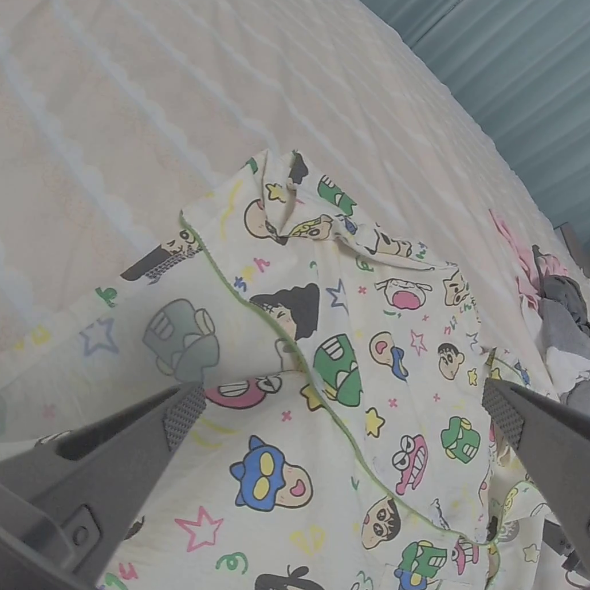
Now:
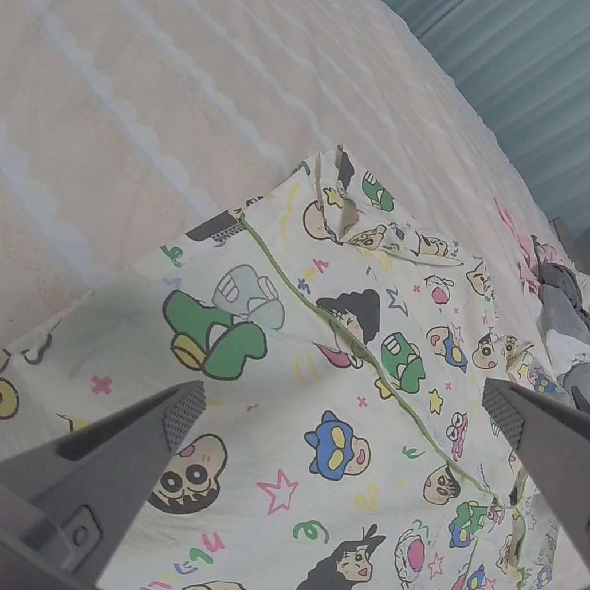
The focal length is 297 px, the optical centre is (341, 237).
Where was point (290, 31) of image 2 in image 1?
[259, 51]
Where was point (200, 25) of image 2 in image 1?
[160, 54]
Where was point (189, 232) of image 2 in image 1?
[126, 272]
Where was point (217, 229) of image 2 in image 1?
[153, 265]
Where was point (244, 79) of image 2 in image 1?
[200, 107]
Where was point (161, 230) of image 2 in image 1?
[101, 270]
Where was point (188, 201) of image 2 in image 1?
[128, 240]
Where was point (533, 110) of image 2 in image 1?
[533, 114]
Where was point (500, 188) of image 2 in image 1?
[497, 198]
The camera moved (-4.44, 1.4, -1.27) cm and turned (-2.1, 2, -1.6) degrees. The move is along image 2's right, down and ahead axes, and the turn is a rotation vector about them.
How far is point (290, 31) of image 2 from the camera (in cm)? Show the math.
Match in image 1: (259, 51)
Lens distortion: too large to triangulate
Depth by eye ≈ 33.8 cm
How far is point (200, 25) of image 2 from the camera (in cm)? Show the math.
Match in image 1: (160, 54)
Lens distortion: too large to triangulate
Depth by eye ≈ 23.7 cm
